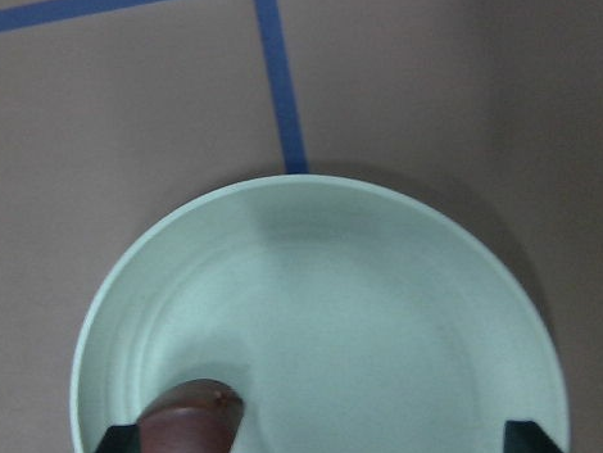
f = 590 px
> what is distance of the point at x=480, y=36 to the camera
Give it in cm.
25.9 cm
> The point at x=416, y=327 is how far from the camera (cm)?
25.0 cm
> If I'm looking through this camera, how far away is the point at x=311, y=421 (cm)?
26.4 cm
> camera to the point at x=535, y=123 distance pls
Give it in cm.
26.0 cm
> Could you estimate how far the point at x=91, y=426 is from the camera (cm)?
26.2 cm
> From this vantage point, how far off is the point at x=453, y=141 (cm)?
26.1 cm
